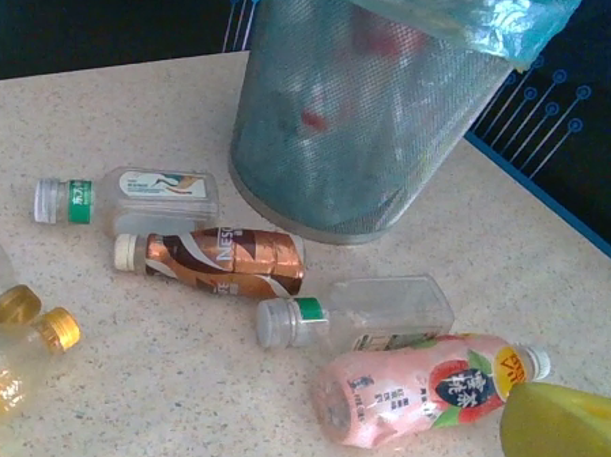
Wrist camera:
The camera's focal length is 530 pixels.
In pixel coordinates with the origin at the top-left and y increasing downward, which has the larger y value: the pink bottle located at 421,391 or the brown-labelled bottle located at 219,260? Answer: The pink bottle.
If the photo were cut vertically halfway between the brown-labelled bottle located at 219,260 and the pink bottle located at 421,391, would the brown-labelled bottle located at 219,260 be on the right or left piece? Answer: Left.
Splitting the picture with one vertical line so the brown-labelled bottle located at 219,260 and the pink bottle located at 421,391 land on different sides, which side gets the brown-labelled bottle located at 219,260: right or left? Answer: Left.
